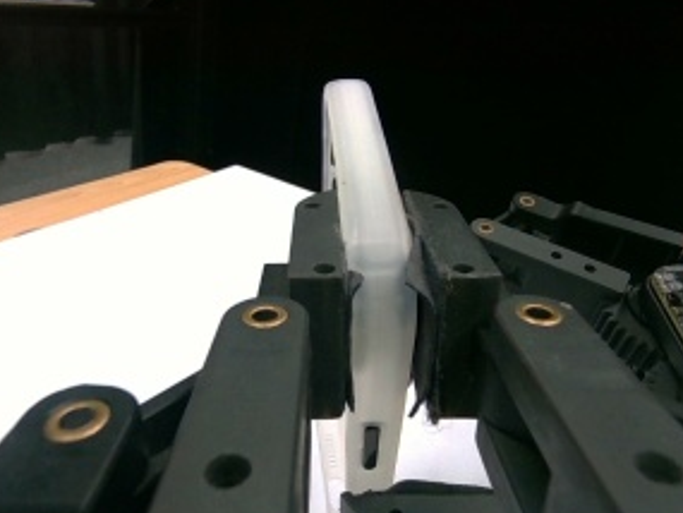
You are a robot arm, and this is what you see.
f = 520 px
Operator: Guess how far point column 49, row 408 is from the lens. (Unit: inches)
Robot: 2.4
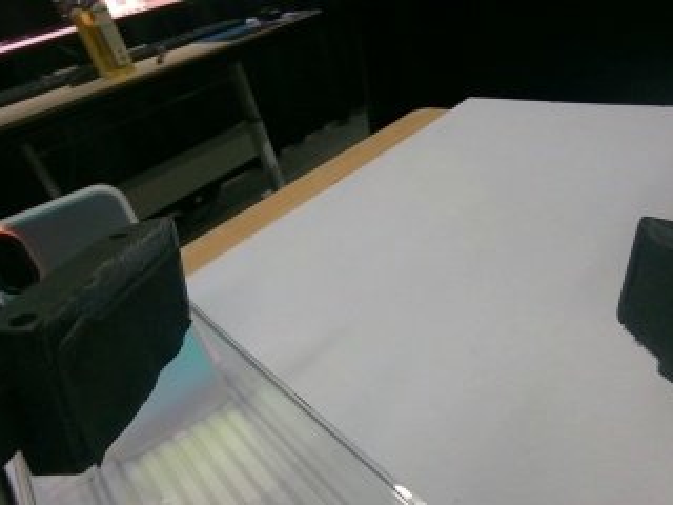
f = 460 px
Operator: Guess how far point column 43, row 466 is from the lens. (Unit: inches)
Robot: 2.5
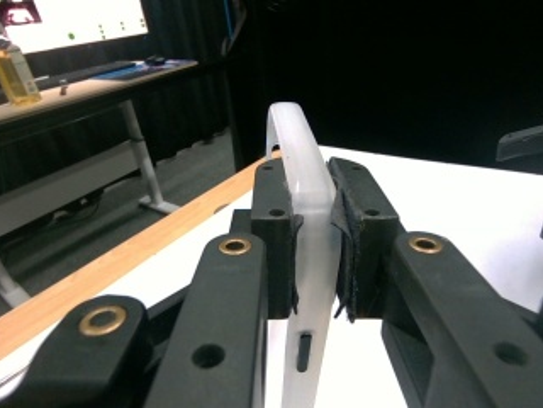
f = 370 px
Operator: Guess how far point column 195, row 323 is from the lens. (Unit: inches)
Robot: 2.2
